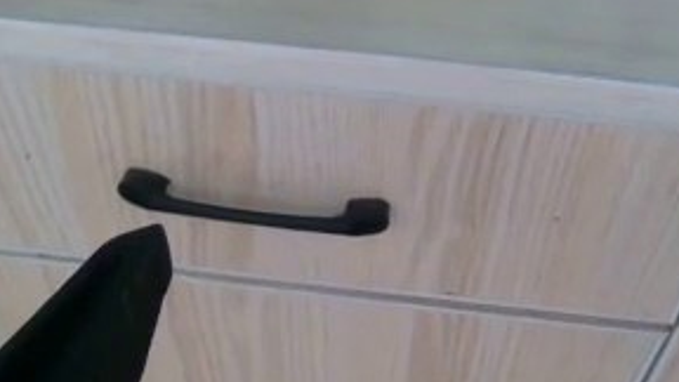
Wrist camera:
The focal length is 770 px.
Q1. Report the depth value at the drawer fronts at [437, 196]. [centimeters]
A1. around 36.4 cm

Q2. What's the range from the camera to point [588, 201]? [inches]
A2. around 13.8 in

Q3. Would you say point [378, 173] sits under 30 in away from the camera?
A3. yep

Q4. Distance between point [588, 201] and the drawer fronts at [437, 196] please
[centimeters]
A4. around 6.8 cm

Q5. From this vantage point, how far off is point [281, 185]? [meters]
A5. around 0.374 m

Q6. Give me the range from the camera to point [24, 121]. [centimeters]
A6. around 37.4 cm

